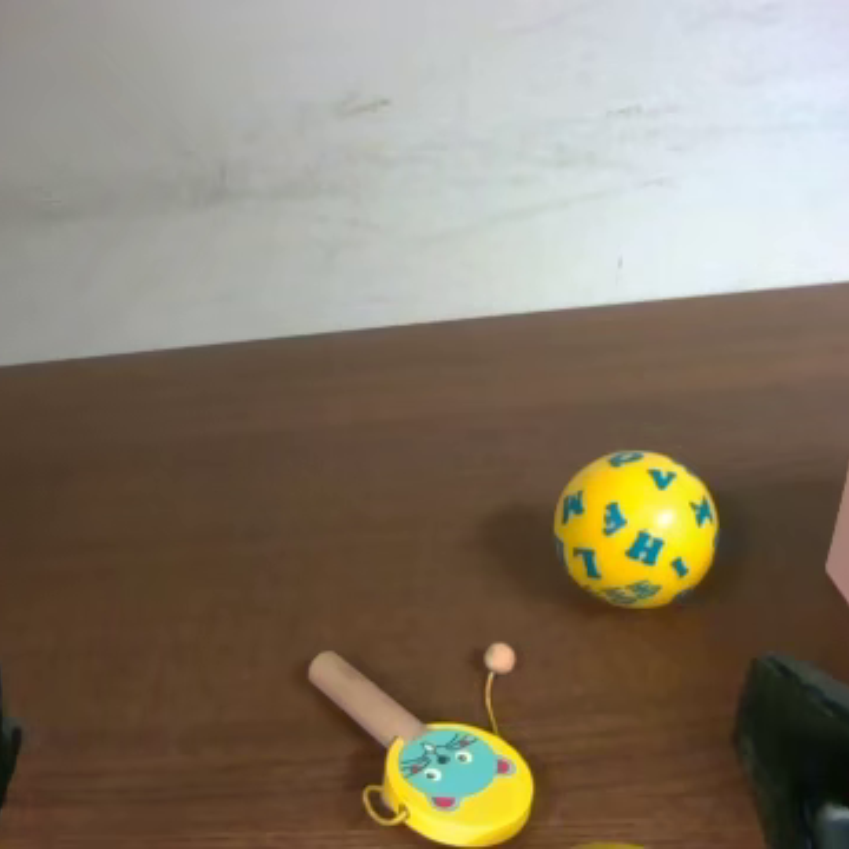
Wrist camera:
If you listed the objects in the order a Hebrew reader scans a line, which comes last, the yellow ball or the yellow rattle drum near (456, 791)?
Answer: the yellow rattle drum
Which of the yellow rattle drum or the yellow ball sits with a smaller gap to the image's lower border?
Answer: the yellow rattle drum
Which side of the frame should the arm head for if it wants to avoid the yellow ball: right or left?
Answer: left
